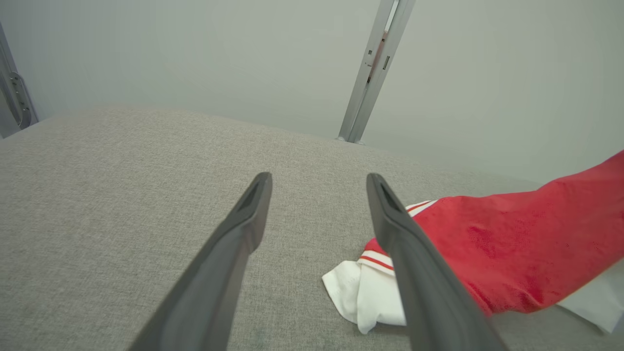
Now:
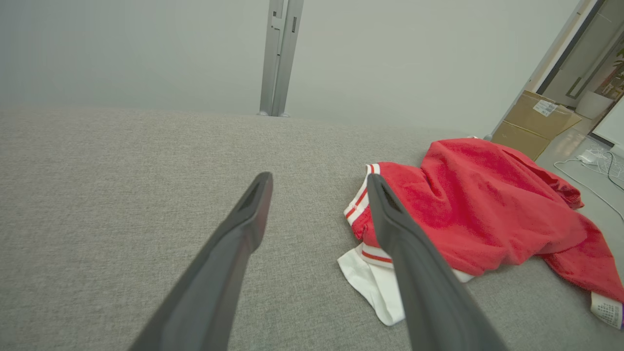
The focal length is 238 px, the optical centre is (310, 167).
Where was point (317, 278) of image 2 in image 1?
hidden
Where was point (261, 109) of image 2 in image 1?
[340, 135]
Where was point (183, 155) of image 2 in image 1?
[294, 170]
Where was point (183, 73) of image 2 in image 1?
[280, 97]
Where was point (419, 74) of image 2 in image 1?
[507, 119]
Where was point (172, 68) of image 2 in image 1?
[272, 91]
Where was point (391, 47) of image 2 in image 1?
[480, 90]
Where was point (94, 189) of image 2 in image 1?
[232, 187]
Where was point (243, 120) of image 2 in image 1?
[336, 145]
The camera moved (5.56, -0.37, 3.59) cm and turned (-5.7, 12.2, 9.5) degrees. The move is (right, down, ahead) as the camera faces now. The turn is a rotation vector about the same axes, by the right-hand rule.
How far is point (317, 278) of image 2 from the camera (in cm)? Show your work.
Match in image 1: hidden, so can't triangulate
Depth: about 19.0 cm
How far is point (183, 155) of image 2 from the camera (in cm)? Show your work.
Match in image 1: (294, 170)
Lens distortion: small
Without the rotation = (294, 170) rotated by (5.7, -12.2, -9.5) degrees = (240, 153)
Shift in x = 240 - 183 = 57 px
Pixels from centre = 240 - 310 = -70 px
Depth = (focal length * move right - pixels from centre * move ahead) / shift = (238 * 5.56 - (-70) * 3.59) / 57 = (1323.28 - (-251.3)) / 57 = 1574.58 / 57 = 27.6 cm
